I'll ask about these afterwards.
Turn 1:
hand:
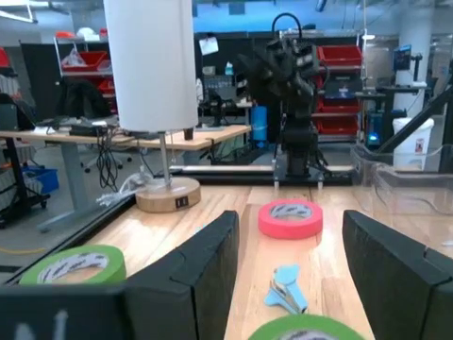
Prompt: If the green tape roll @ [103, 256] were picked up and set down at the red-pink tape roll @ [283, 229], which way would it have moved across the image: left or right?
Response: Right

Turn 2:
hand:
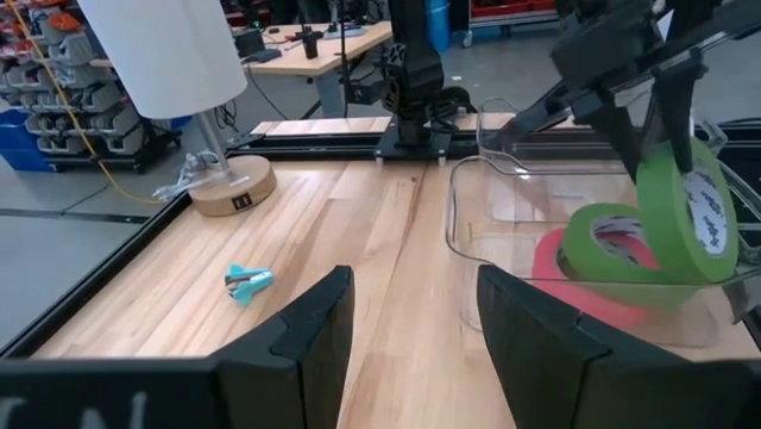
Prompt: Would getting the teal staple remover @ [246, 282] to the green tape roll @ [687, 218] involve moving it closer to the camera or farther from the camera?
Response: Closer

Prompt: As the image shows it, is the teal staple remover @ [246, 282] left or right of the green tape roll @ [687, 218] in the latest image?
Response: Left

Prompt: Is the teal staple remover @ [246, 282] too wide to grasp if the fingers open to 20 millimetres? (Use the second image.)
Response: Yes

